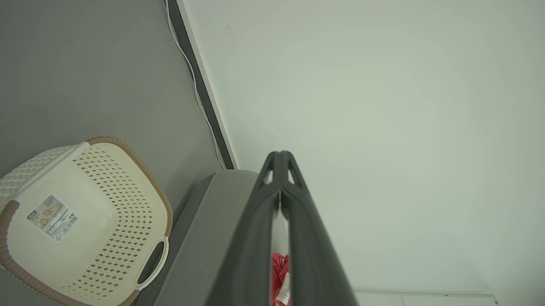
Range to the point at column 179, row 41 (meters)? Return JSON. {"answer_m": 0.731}
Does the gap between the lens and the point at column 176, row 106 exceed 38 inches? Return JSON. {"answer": false}
